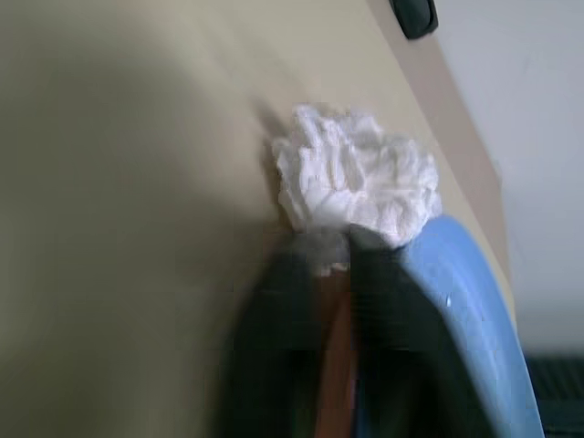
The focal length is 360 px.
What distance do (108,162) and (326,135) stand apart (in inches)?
2.57

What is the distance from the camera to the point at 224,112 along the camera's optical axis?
0.123m

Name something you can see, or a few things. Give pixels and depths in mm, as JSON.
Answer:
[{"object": "crumpled white tissue", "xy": [351, 178], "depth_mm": 118}]

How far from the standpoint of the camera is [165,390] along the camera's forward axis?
0.270 feet

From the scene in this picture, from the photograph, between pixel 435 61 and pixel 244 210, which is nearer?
pixel 244 210

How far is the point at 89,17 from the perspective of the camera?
95mm

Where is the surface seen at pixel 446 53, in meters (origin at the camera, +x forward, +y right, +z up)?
(0.489, 0.217, 0.228)

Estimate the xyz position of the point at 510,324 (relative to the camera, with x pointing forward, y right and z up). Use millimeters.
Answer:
(252, 156, -73)

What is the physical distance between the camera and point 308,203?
4.32 inches

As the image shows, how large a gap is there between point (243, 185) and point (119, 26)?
0.189 feet

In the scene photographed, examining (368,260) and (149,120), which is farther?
(149,120)

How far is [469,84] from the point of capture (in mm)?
507

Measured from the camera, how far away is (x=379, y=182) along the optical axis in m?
0.122

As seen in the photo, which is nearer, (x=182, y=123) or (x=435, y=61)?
(x=182, y=123)

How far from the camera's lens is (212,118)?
0.386ft

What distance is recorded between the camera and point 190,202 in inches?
3.99

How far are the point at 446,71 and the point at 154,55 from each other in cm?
48.3
